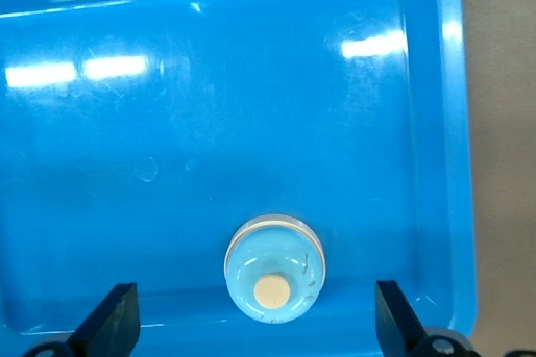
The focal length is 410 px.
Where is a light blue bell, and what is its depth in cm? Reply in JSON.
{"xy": [271, 269], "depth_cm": 22.6}
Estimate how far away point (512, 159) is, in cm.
25.6
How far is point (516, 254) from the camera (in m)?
0.262
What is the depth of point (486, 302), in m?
0.266
